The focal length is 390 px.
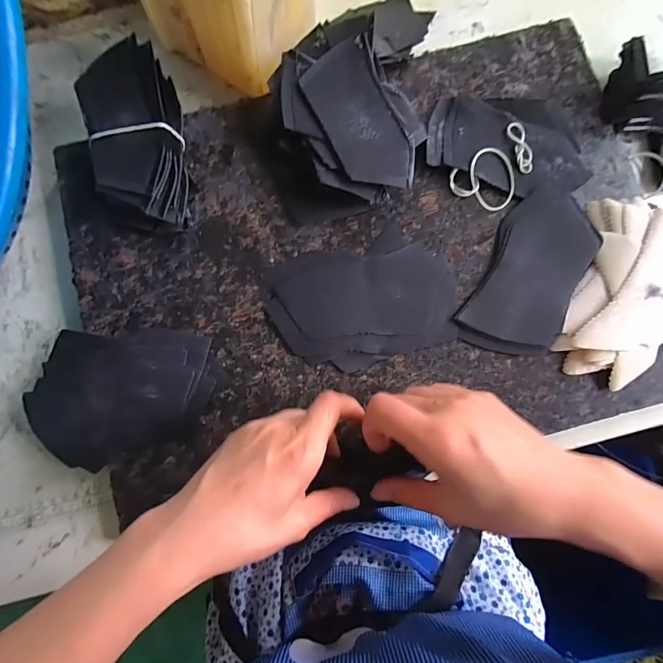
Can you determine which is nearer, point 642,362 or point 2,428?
point 642,362

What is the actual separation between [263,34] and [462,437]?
1.121 feet

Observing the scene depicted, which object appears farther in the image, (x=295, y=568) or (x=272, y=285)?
(x=295, y=568)

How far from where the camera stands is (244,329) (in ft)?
1.082

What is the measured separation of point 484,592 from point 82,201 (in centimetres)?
52.2

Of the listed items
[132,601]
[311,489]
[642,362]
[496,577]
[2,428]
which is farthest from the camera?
[496,577]

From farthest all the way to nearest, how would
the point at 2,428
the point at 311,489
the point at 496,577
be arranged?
the point at 496,577
the point at 2,428
the point at 311,489

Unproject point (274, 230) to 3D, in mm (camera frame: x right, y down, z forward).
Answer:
(-51, -89, 341)

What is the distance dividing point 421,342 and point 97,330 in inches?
10.81

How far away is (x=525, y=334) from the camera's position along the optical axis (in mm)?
316

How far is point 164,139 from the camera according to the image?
0.310 meters

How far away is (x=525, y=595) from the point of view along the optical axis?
1.274 ft

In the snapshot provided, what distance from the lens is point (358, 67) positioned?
0.323 metres

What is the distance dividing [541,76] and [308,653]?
532 mm

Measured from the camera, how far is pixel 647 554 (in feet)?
0.656

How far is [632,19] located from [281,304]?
461 mm

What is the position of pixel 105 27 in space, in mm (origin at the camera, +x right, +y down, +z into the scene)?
(-231, -311, 396)

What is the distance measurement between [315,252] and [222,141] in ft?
0.443

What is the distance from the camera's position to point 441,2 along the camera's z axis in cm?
39.2

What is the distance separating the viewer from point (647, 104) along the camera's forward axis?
0.331 meters

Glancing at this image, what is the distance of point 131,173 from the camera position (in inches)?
12.08

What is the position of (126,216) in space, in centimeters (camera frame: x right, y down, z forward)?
(-17.2, -9.7, 32.4)

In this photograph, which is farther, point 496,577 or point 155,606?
point 496,577
